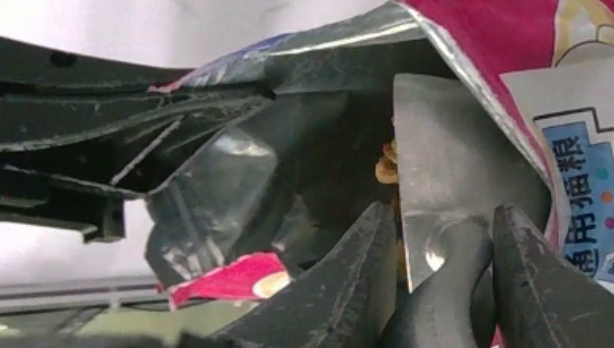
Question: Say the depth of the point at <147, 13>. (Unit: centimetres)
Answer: Depth: 71.1 centimetres.

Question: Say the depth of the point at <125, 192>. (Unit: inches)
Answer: The depth is 12.8 inches.

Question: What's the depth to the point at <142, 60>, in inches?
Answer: I'd say 29.4 inches.

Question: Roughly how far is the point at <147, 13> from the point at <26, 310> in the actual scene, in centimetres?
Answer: Close to 38.4 centimetres.

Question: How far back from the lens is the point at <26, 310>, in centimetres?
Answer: 86.6 centimetres or so.

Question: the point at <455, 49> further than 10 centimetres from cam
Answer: Yep.

